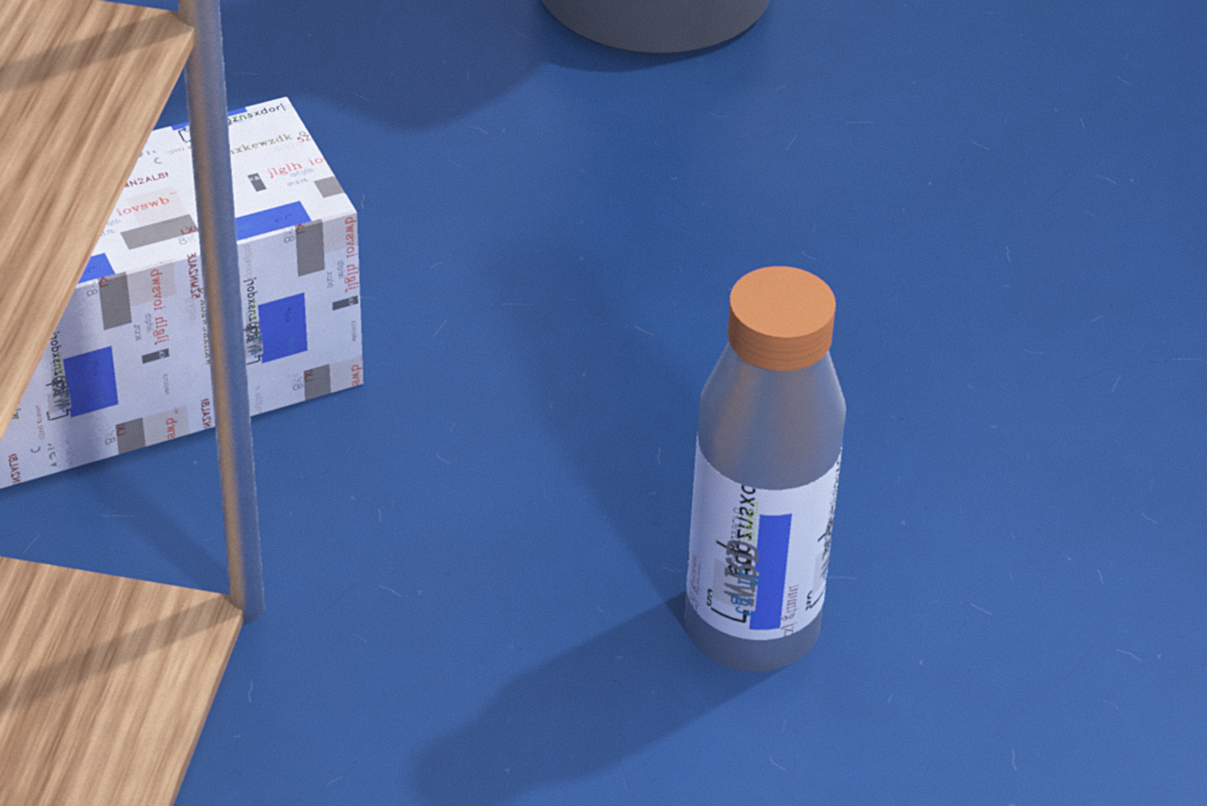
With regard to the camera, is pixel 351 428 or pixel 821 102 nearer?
pixel 351 428

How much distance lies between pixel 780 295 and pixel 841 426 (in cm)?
4.7

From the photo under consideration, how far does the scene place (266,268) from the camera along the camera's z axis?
37.75 inches

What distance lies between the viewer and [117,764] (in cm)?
88.6

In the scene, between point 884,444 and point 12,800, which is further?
point 884,444

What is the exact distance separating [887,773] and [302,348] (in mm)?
244

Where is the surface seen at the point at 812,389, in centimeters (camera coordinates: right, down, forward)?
(6.0, -0.4, 85.4)

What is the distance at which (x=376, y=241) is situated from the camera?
1.067 meters

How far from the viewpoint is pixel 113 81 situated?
2.483 feet

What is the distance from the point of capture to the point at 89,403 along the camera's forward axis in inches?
37.97

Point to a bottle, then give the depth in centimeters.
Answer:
[766, 476], 86.6 centimeters

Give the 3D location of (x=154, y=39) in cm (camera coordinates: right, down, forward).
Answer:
(-11.6, -9.4, 77.0)

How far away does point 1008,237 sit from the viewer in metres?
1.078

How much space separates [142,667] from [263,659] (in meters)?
0.037

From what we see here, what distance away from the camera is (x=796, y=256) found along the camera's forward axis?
106.7 centimetres

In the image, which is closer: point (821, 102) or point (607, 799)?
point (607, 799)

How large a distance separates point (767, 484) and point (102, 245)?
23.1 cm

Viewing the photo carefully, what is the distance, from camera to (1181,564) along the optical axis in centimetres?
96.4
